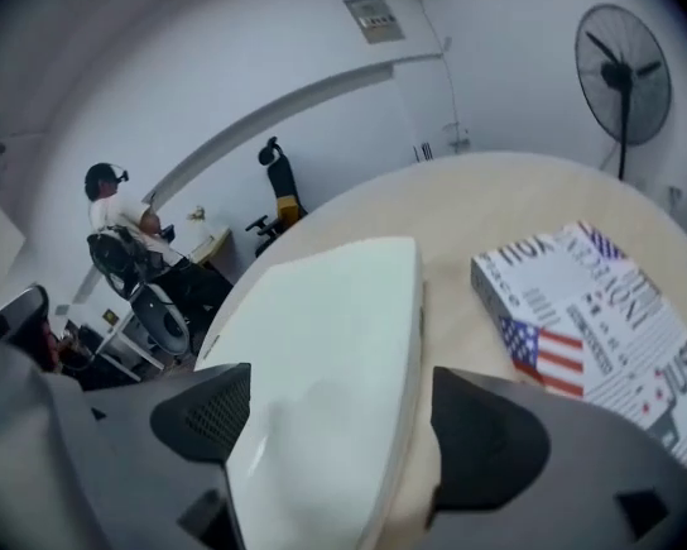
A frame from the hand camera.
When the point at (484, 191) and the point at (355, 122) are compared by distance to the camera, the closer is the point at (484, 191).
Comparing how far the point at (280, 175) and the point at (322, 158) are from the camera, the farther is the point at (322, 158).
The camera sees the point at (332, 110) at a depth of 1.42 m.
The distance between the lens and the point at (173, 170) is 1.19 m.
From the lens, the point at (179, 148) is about 1.11 m away.
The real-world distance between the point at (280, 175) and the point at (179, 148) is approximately 0.96 m.
